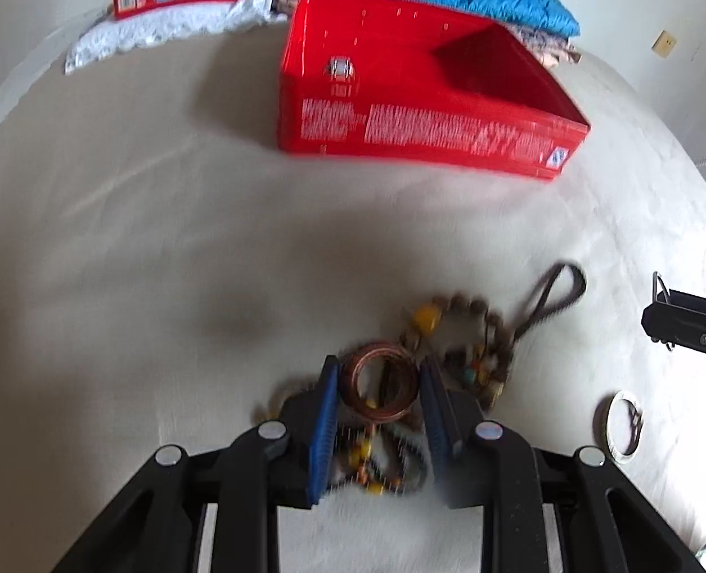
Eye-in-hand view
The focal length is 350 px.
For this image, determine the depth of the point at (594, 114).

37.3 centimeters

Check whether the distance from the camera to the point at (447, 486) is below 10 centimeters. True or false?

True

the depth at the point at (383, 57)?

33.1 centimeters

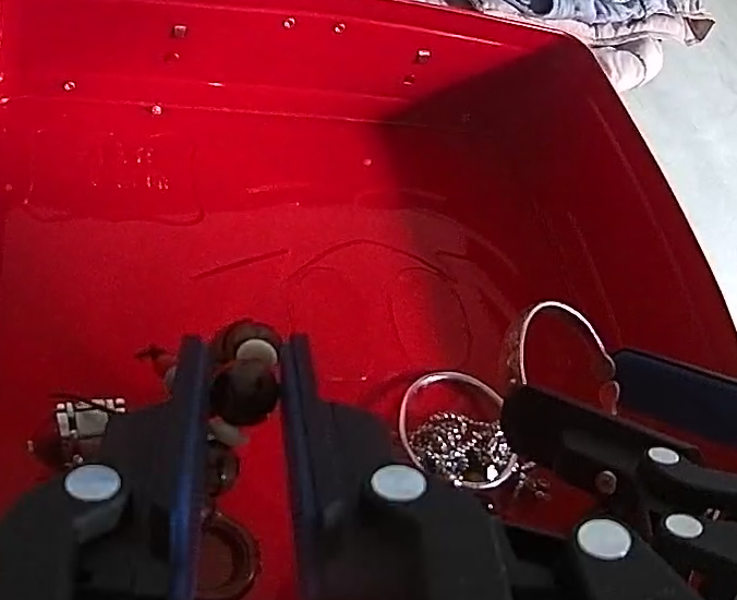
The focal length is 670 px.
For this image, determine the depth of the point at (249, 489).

19.6 centimeters

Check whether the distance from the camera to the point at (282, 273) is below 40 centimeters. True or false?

True

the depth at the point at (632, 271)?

25.8 centimeters

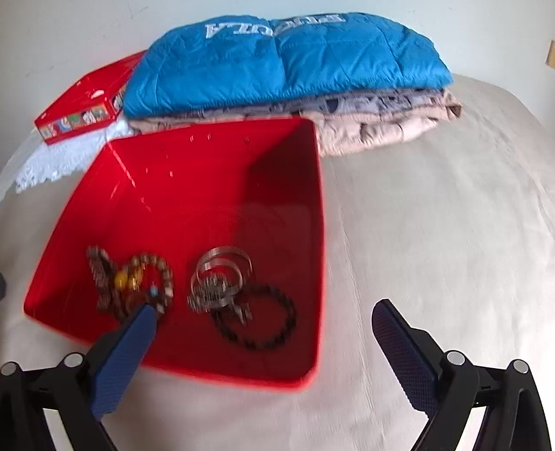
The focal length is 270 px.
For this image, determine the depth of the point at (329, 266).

22.8 centimeters

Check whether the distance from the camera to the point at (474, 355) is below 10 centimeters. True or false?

False

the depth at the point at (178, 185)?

30.6 centimeters

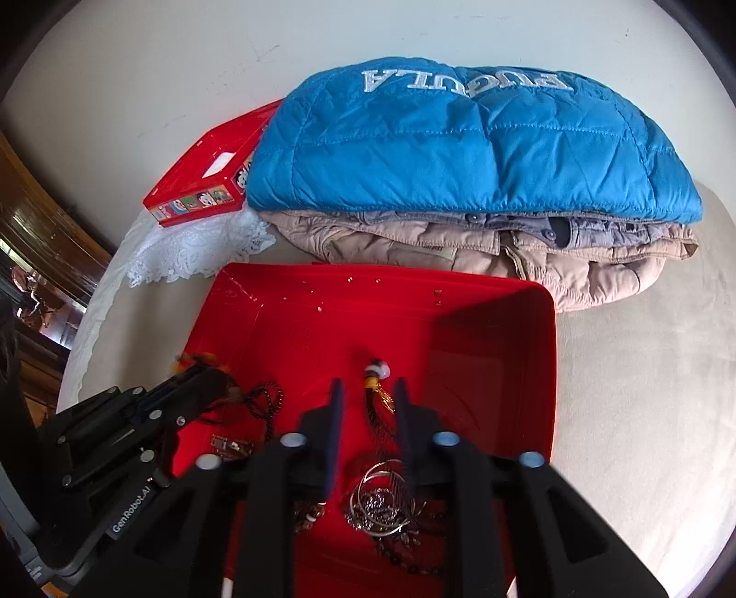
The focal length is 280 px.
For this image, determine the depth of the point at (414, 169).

19.6 centimeters

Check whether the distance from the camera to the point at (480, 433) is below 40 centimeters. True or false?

True

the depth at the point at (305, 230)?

28.9 centimeters

